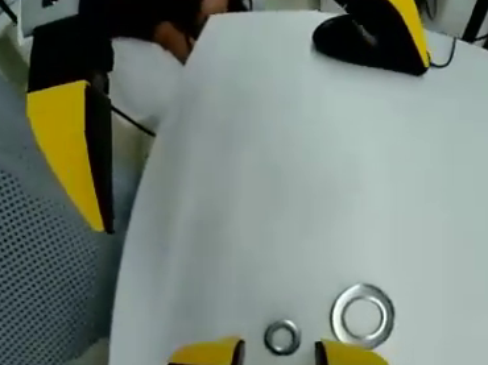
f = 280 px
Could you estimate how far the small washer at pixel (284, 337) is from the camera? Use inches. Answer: ~5.4 inches
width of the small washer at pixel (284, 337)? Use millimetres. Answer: ~19 millimetres
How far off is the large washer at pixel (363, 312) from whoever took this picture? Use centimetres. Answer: ~13.9 centimetres
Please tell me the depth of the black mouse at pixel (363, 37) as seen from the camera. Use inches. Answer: ~7.6 inches
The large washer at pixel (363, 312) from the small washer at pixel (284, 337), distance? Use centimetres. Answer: ~4.4 centimetres
